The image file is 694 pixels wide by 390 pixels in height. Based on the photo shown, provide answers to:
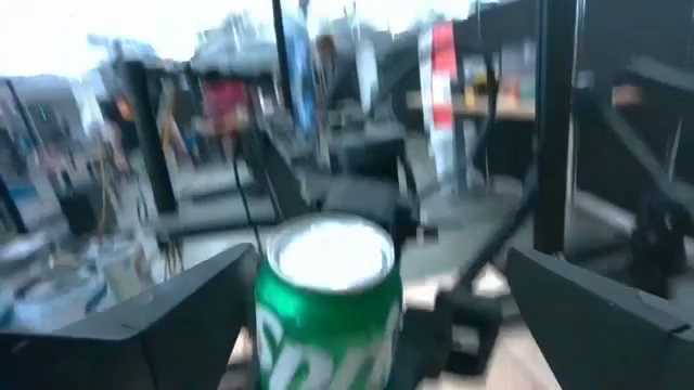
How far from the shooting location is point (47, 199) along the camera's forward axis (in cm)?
365.4

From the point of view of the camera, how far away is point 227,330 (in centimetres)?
8.6

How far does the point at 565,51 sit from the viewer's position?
44.4cm

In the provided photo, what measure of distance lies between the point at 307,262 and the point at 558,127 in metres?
0.464

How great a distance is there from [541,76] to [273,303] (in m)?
0.473

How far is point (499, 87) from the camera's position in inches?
96.14

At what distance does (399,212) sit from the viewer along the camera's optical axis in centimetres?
21.4

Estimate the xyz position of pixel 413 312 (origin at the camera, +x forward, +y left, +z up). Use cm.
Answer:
(20.9, -3.8, -6.8)

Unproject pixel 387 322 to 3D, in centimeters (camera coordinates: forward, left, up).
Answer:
(14.0, -1.5, -5.0)

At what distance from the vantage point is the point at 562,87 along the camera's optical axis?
1.502 feet

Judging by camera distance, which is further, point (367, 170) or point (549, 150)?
point (549, 150)

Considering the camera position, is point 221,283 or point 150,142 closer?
point 221,283

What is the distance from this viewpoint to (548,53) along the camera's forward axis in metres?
0.444

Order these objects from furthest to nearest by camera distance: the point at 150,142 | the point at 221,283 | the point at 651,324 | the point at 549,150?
the point at 150,142, the point at 549,150, the point at 221,283, the point at 651,324

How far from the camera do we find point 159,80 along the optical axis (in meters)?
0.846

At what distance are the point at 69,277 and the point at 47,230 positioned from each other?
4465 millimetres

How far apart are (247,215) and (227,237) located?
7.7 centimetres

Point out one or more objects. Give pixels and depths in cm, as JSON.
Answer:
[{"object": "can", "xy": [329, 314], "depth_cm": 13.1}]
